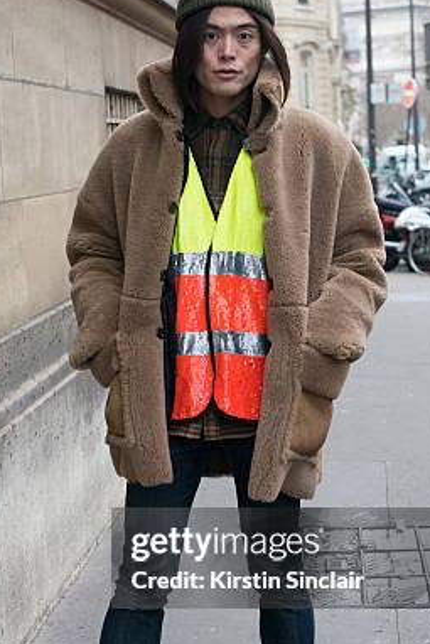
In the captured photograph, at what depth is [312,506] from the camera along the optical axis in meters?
6.83

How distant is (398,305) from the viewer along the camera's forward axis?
51.2 feet

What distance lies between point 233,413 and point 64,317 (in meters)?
2.72

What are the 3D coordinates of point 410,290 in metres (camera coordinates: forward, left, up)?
(17.26, -2.22, 0.35)

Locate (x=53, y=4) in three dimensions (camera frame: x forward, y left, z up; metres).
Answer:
(6.31, 0.67, 1.31)

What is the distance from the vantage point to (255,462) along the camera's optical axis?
3558 mm

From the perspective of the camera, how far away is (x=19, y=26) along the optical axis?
18.6ft

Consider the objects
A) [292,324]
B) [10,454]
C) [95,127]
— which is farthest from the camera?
[95,127]

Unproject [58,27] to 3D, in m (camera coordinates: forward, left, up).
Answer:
(6.41, 0.66, 1.24)

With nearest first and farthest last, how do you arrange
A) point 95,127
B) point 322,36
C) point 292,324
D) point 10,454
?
point 292,324 < point 10,454 < point 95,127 < point 322,36

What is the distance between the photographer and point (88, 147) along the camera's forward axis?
700cm

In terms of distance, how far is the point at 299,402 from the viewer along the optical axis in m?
3.59

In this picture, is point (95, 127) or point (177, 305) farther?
point (95, 127)

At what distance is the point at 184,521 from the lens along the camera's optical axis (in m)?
3.69

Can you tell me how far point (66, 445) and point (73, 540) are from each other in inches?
14.6

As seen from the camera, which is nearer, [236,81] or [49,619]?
[236,81]

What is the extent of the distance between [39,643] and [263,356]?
1.87 meters

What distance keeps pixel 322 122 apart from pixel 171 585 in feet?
3.92

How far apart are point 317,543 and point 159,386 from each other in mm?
2783

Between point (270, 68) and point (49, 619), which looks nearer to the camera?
point (270, 68)

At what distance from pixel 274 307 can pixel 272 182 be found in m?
0.29

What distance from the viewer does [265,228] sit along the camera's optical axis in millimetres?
3548

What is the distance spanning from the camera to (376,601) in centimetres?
534
